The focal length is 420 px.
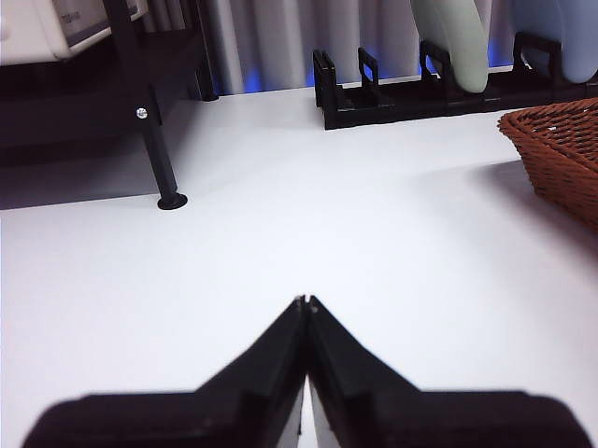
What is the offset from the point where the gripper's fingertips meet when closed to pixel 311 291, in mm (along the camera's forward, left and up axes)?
(165, -4, -20)

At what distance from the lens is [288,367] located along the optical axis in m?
0.09

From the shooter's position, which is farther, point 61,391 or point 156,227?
point 156,227

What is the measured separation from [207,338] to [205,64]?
56.2 centimetres

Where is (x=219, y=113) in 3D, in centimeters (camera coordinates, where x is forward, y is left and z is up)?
(65.9, 13.5, 17.3)

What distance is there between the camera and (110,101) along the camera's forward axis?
1.143 feet

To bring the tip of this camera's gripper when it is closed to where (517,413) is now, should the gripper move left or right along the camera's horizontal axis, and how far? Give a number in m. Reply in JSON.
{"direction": "right", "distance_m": 0.026}

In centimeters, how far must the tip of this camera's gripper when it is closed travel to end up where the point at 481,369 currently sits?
15.1

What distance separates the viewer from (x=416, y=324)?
266mm

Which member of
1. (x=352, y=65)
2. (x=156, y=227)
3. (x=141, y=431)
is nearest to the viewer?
(x=141, y=431)

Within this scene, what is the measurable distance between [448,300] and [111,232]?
0.951 ft

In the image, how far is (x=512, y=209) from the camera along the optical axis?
1.205ft

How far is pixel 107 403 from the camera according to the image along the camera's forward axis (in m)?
0.06

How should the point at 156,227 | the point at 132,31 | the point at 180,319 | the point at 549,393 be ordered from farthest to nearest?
the point at 156,227 → the point at 132,31 → the point at 180,319 → the point at 549,393

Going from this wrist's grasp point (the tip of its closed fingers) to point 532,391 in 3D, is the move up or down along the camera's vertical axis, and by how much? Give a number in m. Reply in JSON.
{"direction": "down", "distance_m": 0.060}

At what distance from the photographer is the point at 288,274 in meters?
0.31

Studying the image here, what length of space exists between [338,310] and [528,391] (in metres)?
0.12

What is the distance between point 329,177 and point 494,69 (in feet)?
1.68

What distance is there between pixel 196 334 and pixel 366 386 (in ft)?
0.70

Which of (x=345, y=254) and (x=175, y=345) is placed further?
(x=345, y=254)

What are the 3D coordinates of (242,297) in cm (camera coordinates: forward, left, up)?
(29.8, 4.5, -5.1)

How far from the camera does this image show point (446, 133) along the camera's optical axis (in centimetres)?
52.2

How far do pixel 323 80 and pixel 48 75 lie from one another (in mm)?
305

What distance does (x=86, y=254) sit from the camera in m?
0.36

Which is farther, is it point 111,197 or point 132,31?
point 111,197

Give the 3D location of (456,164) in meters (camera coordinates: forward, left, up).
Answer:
(0.449, -0.159, 0.063)

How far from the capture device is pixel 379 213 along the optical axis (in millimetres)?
378
